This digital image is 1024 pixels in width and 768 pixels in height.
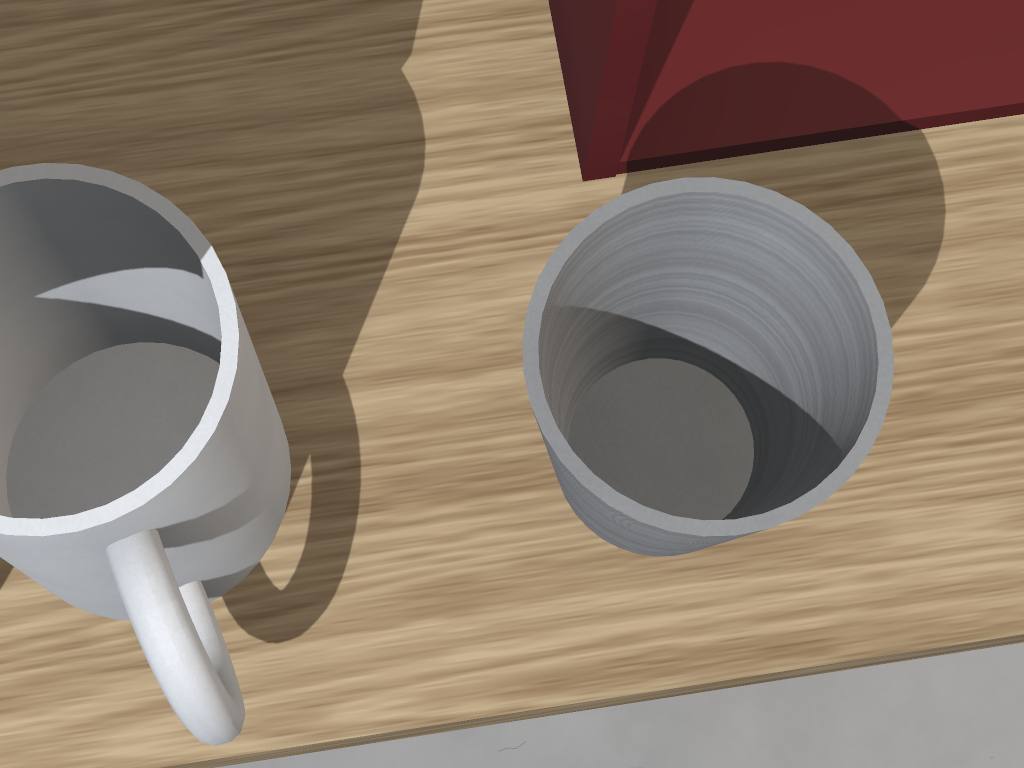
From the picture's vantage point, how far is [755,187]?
14.21 inches

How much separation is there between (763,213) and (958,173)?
11.2 centimetres

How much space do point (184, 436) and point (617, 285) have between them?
110mm

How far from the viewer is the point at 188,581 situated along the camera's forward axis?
1.286 feet

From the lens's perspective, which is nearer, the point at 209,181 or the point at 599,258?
the point at 599,258

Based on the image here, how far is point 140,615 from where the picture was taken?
32.8cm

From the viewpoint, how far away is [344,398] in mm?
437

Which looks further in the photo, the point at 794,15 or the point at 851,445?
the point at 794,15

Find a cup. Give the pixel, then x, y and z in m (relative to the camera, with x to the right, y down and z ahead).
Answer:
(704, 364), at (0.045, -0.005, 0.435)

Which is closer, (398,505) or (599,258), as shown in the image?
(599,258)

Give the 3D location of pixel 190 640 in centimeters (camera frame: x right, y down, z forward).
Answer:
(-5.7, 4.5, 33.1)

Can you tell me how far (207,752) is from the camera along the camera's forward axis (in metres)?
0.42

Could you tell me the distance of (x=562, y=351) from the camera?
0.39 metres

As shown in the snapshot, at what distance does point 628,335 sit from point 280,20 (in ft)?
0.40

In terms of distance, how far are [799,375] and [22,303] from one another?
0.536ft

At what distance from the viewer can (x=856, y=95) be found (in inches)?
17.79

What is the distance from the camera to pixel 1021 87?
45.4 centimetres

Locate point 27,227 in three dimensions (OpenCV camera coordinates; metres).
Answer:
(-0.092, -0.030, 0.353)
